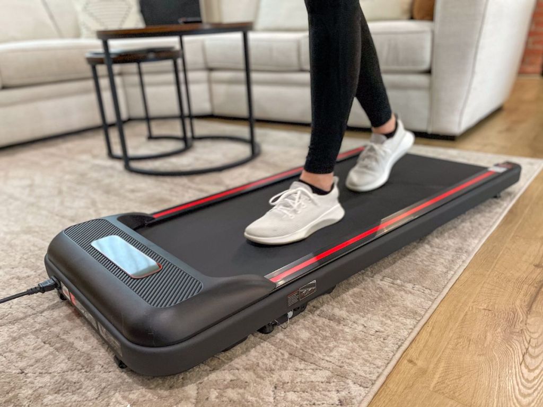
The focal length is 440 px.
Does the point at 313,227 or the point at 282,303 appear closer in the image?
the point at 282,303

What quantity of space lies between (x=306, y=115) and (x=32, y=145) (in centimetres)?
157

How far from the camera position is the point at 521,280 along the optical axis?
1.02 m

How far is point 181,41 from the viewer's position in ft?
7.16

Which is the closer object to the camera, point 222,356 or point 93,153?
point 222,356

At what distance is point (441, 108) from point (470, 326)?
1482 millimetres

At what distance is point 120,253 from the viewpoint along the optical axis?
36.6 inches

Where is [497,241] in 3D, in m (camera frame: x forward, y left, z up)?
(1.20, -0.62, -0.11)

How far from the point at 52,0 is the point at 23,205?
212 centimetres

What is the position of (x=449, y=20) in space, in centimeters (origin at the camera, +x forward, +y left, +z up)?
(192, -78, 80)

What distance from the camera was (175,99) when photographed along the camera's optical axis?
114 inches

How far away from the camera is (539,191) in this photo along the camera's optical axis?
1.55 meters

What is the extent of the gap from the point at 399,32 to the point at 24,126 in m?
2.02

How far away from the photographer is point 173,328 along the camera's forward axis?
2.34 feet

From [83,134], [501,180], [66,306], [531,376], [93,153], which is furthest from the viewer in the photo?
[83,134]

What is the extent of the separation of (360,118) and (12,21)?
90.1 inches

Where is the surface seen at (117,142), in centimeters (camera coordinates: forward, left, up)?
(250, 87, 35)

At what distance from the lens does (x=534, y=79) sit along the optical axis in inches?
160

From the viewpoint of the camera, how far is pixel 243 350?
33.1 inches

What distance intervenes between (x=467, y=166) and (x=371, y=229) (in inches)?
26.7

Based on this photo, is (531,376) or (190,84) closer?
(531,376)

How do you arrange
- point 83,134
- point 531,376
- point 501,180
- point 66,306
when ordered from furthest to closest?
point 83,134 > point 501,180 > point 66,306 > point 531,376

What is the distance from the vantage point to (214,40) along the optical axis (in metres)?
2.72
